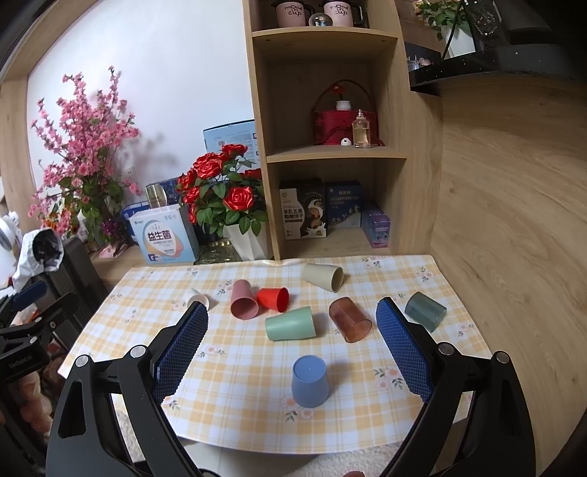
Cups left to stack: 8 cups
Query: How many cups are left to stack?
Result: There are 8 cups left to stack.
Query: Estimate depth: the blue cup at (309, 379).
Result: 29.7 cm
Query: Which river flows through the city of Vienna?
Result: The Danube
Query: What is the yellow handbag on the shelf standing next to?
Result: The handbag on the shelf is red rather than yellow, and it stands next to a perfume-like glass bottle.
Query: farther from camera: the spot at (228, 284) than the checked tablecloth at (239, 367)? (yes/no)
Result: yes
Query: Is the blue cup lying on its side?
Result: No, the blue cup is not lying on its side, as it is standing upright on the table.
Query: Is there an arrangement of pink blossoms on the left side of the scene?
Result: Yes, an arrangement of pink blossoms stands on the left side.
